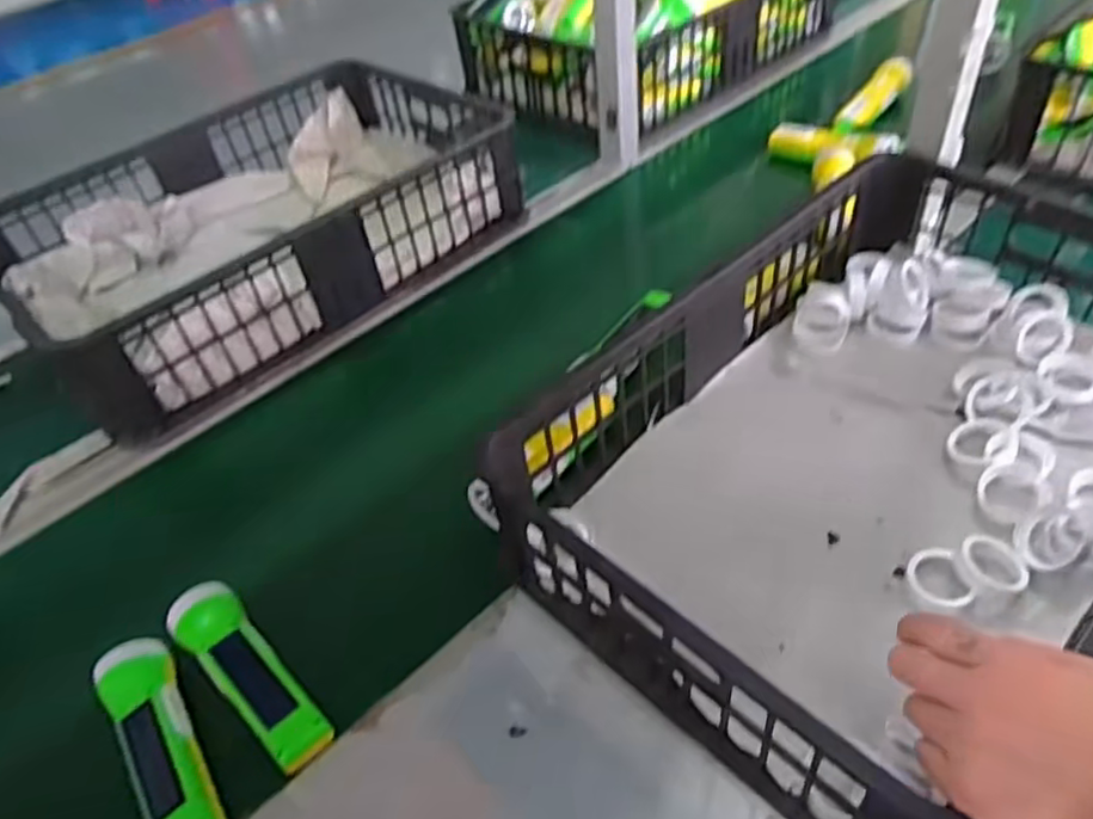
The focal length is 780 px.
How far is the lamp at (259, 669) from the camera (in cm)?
59.4
